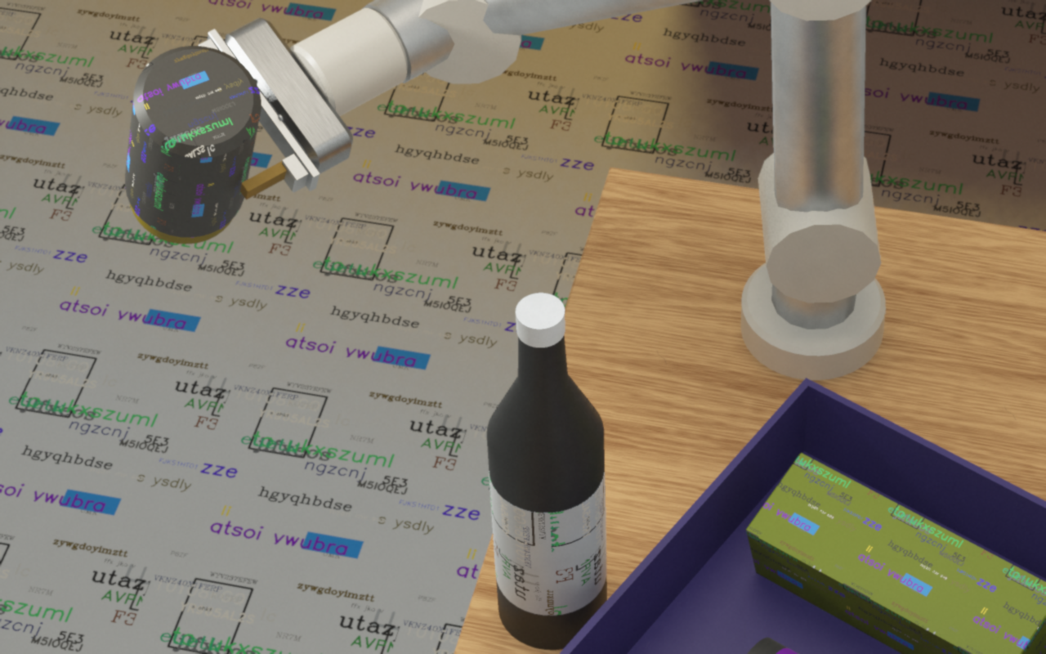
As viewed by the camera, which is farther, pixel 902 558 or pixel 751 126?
pixel 751 126

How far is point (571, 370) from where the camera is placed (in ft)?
6.787

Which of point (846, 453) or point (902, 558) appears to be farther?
point (846, 453)

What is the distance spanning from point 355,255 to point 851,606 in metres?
1.529

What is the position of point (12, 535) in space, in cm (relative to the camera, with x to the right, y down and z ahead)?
(-56.1, 22.8, 303.9)

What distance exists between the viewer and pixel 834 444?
1.976 metres

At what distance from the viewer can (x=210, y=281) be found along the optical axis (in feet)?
10.792

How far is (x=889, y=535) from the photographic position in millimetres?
1857

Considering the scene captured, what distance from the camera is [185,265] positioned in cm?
330.9

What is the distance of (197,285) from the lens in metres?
3.286

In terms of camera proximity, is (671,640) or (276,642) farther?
(276,642)

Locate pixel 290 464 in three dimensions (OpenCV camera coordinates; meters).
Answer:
(-0.260, 0.154, 3.094)

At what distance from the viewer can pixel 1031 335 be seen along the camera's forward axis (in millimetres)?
2077

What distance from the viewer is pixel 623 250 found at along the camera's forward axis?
2151 millimetres

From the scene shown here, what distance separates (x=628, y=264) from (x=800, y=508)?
331 millimetres

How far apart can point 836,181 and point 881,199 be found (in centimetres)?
143.1

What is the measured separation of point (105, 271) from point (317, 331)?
0.279 m
